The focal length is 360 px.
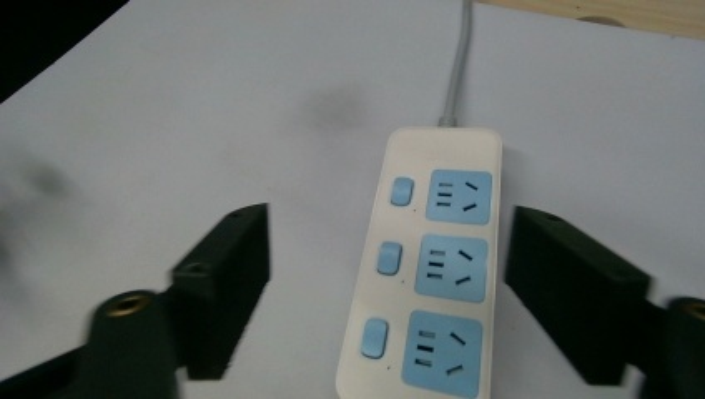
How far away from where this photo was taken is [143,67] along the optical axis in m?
0.406

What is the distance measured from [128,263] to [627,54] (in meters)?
0.396

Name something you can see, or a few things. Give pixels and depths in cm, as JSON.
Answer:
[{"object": "power strip", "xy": [433, 266], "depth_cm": 18.6}, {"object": "switches", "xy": [388, 258], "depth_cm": 19.3}]

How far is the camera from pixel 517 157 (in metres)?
0.236

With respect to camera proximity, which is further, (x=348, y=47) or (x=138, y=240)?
(x=348, y=47)

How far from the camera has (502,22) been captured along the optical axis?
29.5 centimetres

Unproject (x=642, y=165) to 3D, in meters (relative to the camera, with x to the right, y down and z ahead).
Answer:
(0.174, -0.021, 0.213)

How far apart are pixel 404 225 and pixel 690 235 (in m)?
0.150

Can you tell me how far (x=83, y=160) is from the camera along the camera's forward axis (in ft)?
1.159

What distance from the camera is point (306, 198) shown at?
0.860 ft

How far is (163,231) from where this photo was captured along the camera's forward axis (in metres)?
0.283

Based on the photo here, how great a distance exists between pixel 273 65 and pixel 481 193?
24.3 centimetres

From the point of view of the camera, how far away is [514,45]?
280 millimetres

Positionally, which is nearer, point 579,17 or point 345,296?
point 345,296

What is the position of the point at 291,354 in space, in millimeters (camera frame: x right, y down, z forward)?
(-35, 91, 212)

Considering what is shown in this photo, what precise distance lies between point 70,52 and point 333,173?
44.4cm

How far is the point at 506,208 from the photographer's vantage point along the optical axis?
0.222m

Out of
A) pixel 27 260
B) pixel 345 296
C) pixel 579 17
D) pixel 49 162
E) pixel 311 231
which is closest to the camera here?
pixel 345 296
